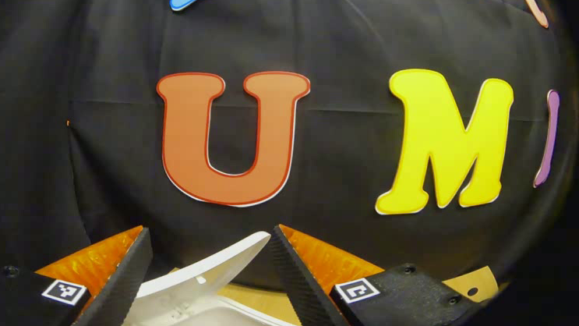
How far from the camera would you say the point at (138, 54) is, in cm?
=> I'd say 43.0 centimeters.
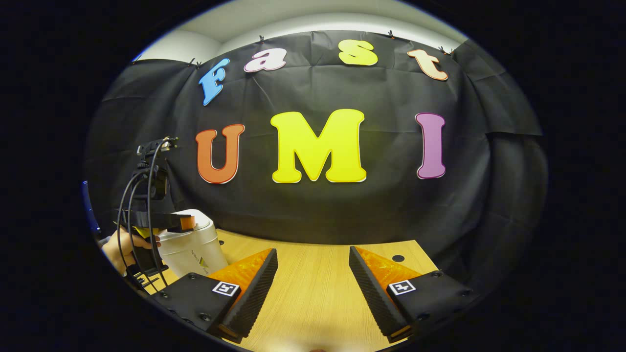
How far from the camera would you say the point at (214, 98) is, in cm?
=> I'd say 57.5 centimeters.
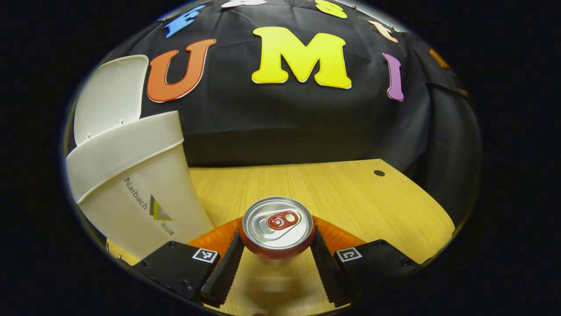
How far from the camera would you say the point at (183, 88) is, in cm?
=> I'd say 35.0 centimeters.
